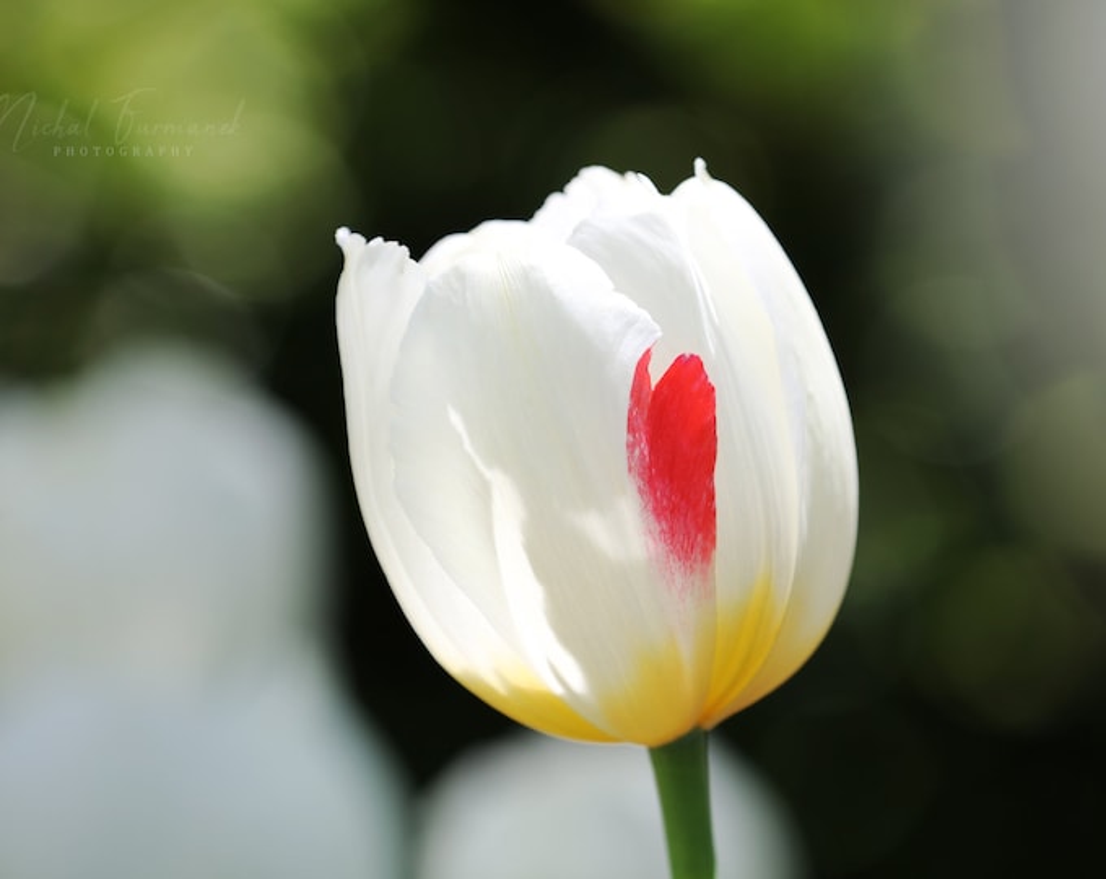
The camera is separated from the flower bud shape at x=600, y=454 by 23.6 cm.
From where the picture was taken, the tulip petal at x=804, y=406 is about 24.6 cm away.
The distance from the camera to the surface at x=418, y=552 comes out to 24.5 cm.
The actual distance between the tulip petal at x=804, y=406 and the surface at x=418, y=552 is close to 4.3 cm.
Measured from the camera, the surface at x=708, y=331 is 24.2 cm away.
The surface at x=796, y=411 lies at roughly 24.5 cm from the camera.
The surface at x=677, y=669 sits 24.1 cm from the camera.
